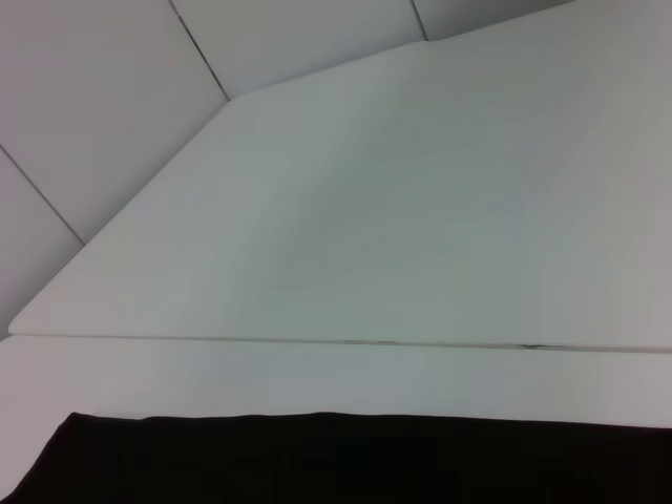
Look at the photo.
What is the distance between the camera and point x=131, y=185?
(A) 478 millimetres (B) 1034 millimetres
B
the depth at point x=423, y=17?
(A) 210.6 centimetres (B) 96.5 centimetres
B
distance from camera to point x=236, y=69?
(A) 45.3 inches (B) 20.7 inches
A
